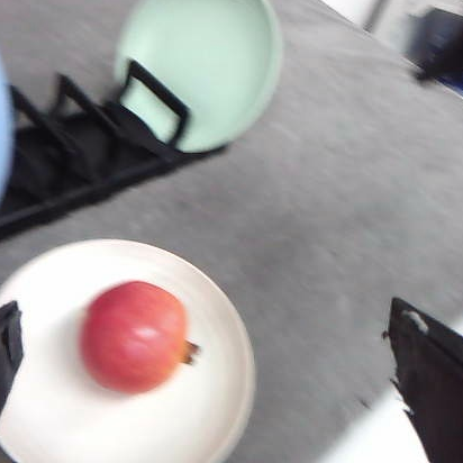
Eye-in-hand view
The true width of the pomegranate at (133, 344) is 77mm.
